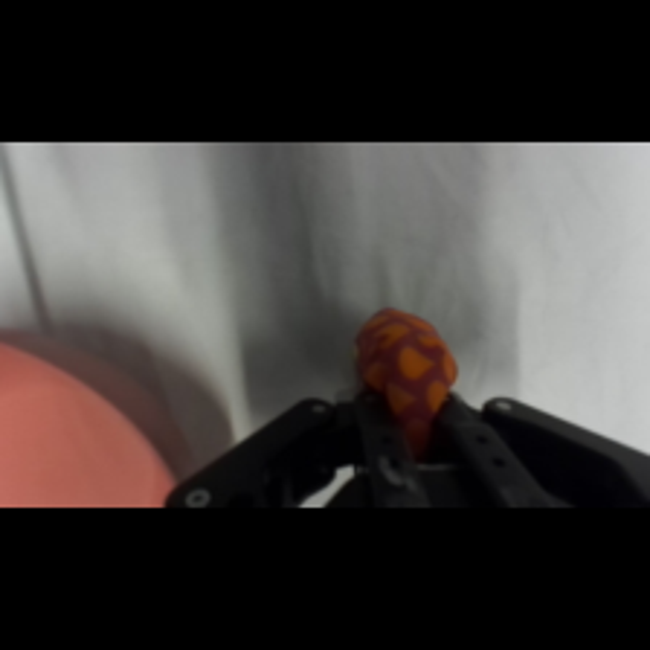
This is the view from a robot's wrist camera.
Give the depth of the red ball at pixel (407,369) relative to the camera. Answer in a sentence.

The photo places the red ball at pixel (407,369) at a depth of 4.5 inches.

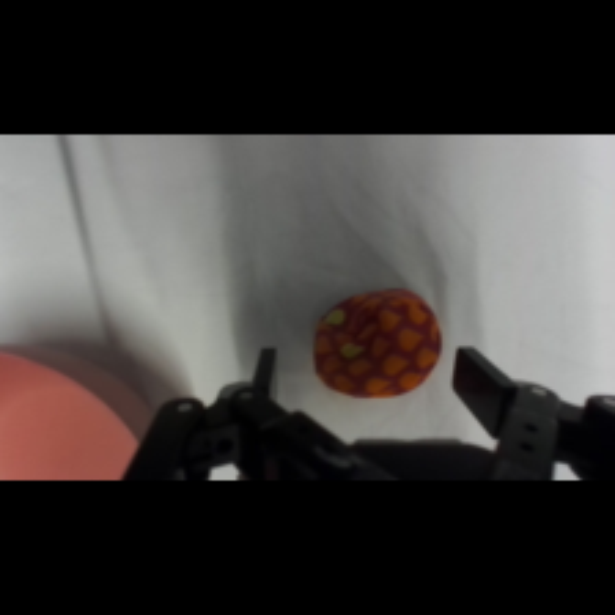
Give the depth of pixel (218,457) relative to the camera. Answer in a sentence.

The photo places pixel (218,457) at a depth of 4.0 inches.

